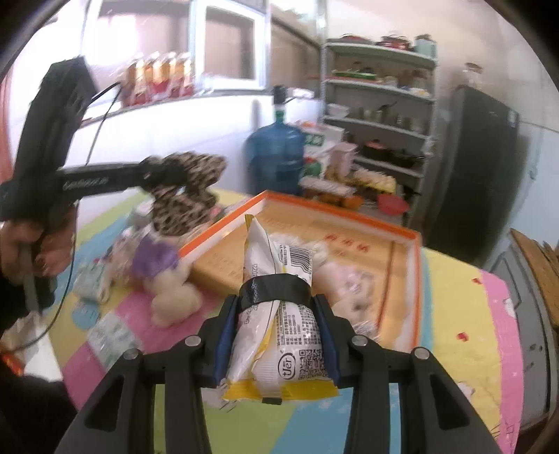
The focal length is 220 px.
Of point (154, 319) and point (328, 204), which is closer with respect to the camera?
point (154, 319)

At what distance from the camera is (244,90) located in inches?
34.55

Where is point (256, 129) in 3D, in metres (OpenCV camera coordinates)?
(-0.104, -0.599, 1.001)

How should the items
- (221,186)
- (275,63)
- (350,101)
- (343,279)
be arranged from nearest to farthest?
1. (343,279)
2. (221,186)
3. (275,63)
4. (350,101)

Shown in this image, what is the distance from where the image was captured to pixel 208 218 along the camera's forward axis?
192 millimetres

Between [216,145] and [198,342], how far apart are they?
0.90 m

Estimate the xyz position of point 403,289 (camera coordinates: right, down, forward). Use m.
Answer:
(0.168, 0.060, 0.244)

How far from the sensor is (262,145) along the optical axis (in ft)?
3.16

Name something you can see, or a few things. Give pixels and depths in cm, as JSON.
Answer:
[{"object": "tray", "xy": [335, 210], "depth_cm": 36.3}, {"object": "white plush", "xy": [353, 283], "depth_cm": 21.0}]

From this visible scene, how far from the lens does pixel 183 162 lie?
0.17 meters

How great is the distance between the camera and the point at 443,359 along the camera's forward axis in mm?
160

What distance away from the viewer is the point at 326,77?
1394mm

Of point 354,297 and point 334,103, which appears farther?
point 334,103

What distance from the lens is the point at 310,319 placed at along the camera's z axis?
0.303ft

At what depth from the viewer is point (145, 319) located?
0.21 m

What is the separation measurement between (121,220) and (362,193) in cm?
120.1

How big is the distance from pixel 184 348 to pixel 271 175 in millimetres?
1036

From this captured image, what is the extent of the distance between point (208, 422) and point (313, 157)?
132.3 centimetres
